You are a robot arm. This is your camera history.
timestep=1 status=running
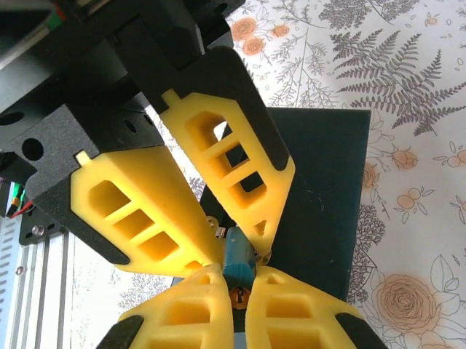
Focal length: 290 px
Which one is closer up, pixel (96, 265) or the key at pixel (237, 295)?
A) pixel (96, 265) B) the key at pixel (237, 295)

B

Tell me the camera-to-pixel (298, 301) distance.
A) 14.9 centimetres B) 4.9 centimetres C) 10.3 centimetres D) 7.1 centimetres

D

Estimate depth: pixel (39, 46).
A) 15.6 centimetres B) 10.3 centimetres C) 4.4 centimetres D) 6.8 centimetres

D

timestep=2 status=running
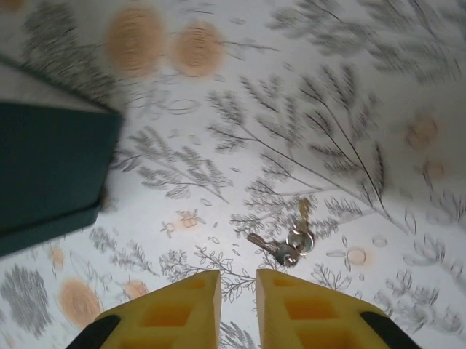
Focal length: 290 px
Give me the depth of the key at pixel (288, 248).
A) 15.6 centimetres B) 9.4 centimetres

A

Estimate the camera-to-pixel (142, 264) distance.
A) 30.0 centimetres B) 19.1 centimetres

B

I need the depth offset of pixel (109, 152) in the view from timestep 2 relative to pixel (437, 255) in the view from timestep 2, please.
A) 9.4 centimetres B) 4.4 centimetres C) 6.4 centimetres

B

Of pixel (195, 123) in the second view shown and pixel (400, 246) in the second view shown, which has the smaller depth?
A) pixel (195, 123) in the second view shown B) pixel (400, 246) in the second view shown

B

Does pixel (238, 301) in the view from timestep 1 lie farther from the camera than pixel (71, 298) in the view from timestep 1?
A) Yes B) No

B

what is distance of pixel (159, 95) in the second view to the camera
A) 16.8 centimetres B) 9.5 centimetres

A

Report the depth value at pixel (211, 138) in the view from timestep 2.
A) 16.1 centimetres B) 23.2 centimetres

A

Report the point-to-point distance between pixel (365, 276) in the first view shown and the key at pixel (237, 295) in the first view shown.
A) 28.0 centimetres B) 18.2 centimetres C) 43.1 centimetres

B

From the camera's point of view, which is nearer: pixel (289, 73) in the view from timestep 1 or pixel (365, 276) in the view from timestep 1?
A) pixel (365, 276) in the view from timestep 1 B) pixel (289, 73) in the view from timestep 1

A

